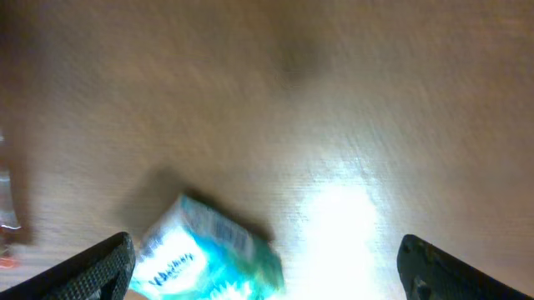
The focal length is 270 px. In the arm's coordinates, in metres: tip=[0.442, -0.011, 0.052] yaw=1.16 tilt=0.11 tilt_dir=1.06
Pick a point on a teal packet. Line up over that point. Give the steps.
Teal packet: at (204, 261)
Spot straight below the gripper: (252, 167)
Error right in the image: about -0.027 m
Error up in the image: about -0.037 m
Image right, in the arm's axes = (cos(yaw), sin(yaw)) = (cos(1.16), sin(1.16)) = (0.399, 0.917)
Image up, in the arm's axes = (-sin(yaw), cos(yaw)) = (-0.917, 0.399)
Move = error right * image right + error up * image up = -0.027 * (0.399, 0.917) + (-0.037) * (-0.917, 0.399) = (0.023, -0.040) m
Goal = tip + move = (0.442, -0.011) + (0.023, -0.040) = (0.465, -0.051) m
Length of the move = sqrt(0.023^2 + (-0.040)^2) = 0.046 m
Lined up before moving (within 0.02 m)? 0.046 >= 0.02, so no
